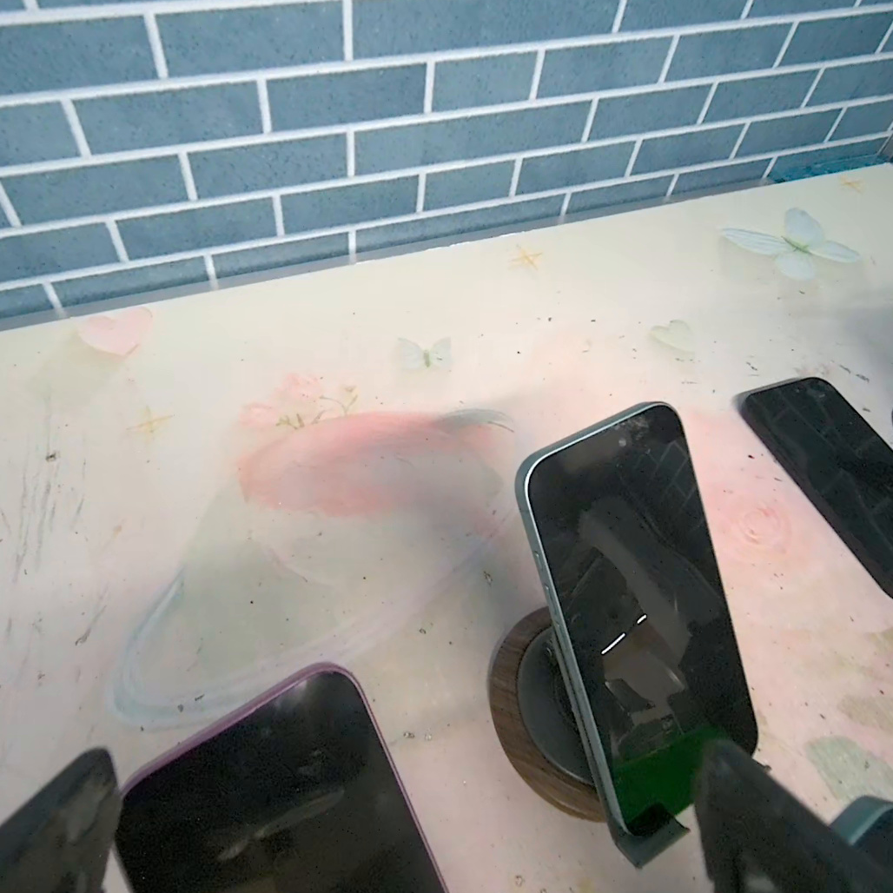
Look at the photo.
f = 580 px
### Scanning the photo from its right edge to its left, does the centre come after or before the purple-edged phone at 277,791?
Before

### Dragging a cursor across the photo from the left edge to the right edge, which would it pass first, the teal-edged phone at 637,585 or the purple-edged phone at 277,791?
The purple-edged phone

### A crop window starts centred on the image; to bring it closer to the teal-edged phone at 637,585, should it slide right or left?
Right

